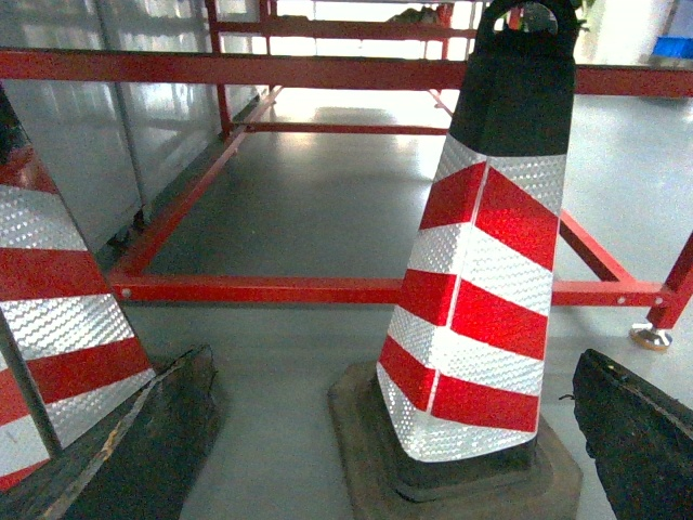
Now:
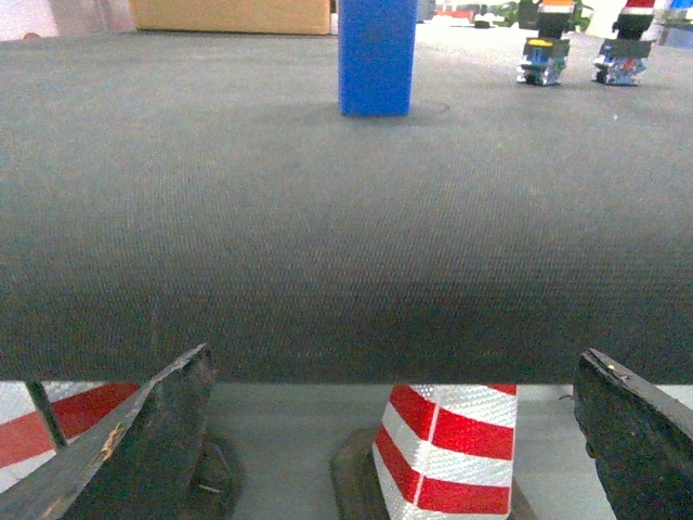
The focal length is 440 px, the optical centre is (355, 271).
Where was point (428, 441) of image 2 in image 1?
[446, 326]
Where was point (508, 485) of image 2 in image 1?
[537, 394]
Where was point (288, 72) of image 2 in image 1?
out of view
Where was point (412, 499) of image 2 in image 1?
[424, 406]
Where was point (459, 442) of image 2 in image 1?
[484, 329]
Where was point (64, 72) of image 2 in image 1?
out of view
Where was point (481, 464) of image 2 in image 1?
[508, 360]
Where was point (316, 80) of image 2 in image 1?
out of view
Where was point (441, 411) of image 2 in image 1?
[462, 284]
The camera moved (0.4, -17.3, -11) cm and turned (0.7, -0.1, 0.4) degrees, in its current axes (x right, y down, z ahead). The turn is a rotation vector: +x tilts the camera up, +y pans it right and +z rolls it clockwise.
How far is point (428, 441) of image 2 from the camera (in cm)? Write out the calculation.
In image 1: (446, 326)
Lens distortion: small
Without the rotation = (446, 326) rotated by (-0.7, 0.1, -0.4) degrees = (447, 331)
Parallax in y = 331 - 441 = -110 px
Pixels from centre = 331 - 271 = 60 px
Depth = (focal length × move down - pixels from centre × move ahead) / parallax = (440 × (-17.3) - 60 × (-11)) / (-110) = (-7612 - (-660)) / (-110) = -6952 / (-110) = 63.2 cm
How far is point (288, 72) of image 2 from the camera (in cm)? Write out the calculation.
In image 1: out of view, so can't triangulate
Depth by eye ≈ 45.8 cm
